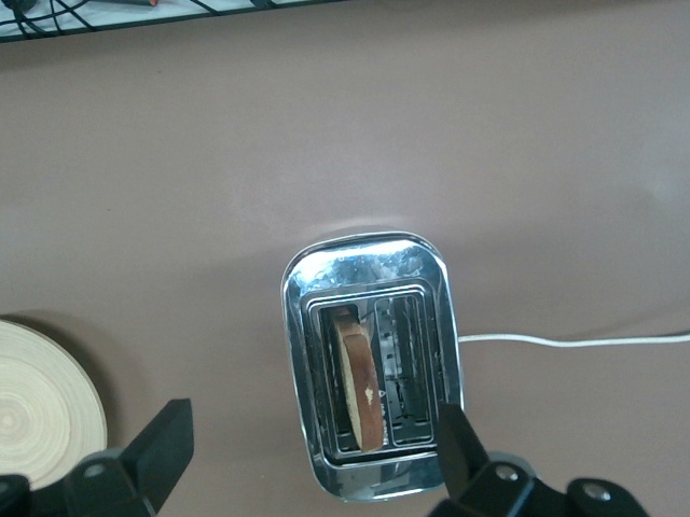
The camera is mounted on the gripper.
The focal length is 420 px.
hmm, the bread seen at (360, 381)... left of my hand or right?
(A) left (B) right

B

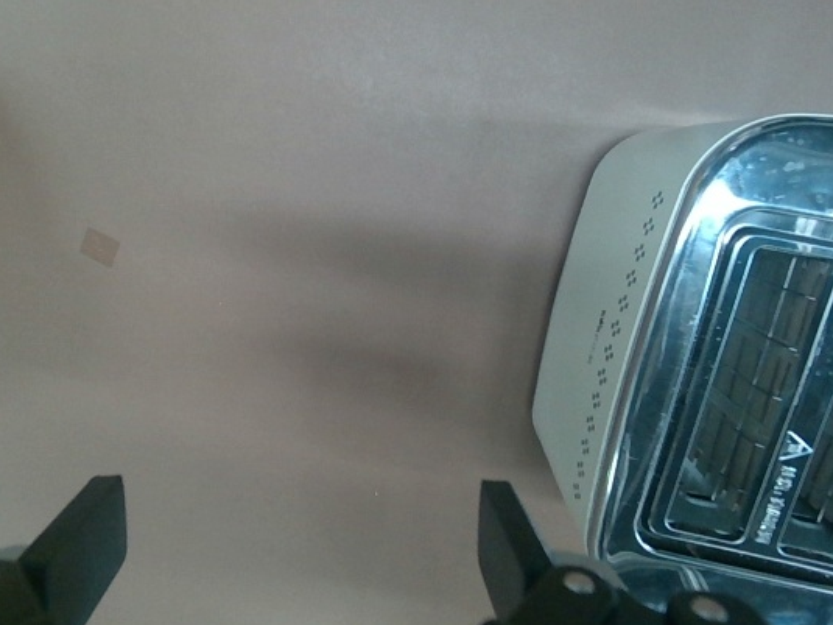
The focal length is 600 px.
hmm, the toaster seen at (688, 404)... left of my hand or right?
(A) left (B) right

B

